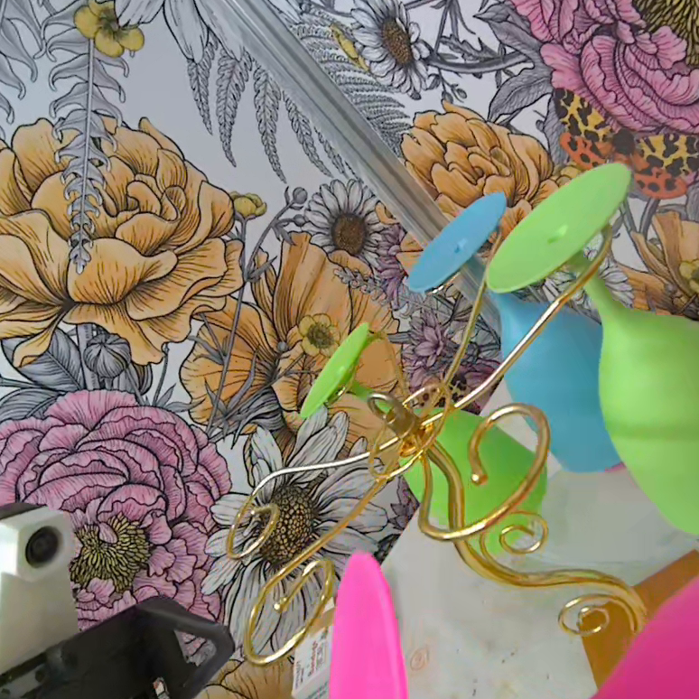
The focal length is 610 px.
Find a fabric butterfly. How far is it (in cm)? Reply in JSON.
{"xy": [662, 156], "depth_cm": 57.1}
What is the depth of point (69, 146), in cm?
69.8
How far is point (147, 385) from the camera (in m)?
0.752
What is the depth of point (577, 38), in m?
0.533
